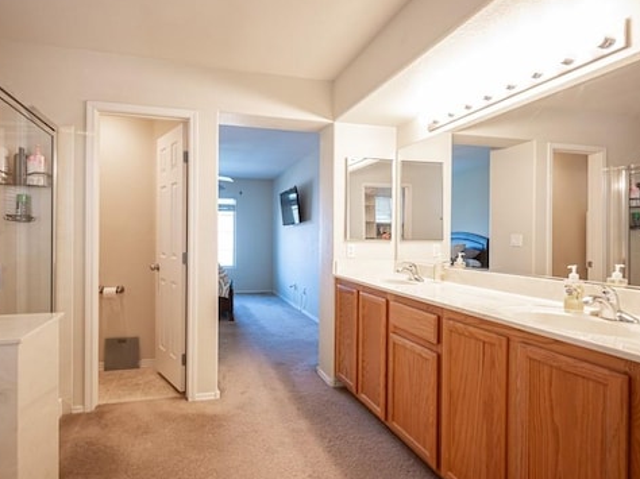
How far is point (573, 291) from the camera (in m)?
1.626
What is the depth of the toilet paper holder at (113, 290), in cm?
331.3
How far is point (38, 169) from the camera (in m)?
2.412
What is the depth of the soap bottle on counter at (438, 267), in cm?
269.4
